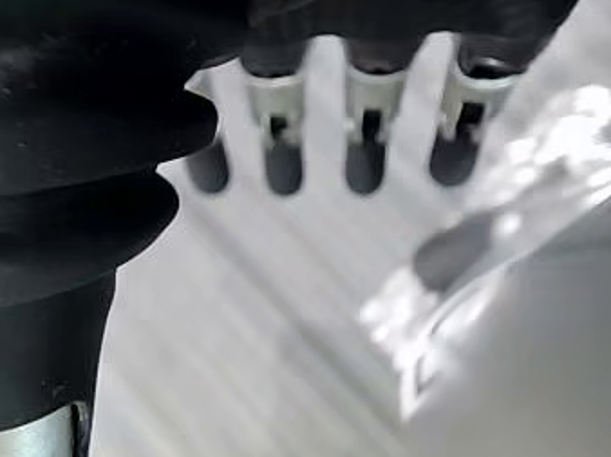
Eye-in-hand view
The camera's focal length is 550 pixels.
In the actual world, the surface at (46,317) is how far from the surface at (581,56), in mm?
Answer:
589mm
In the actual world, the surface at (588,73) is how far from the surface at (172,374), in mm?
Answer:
541mm
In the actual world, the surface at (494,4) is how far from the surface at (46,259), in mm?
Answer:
86mm
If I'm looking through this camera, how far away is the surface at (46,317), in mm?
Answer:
66mm
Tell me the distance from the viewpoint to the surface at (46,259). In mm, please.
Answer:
60mm
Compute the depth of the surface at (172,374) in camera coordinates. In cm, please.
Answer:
63.2cm
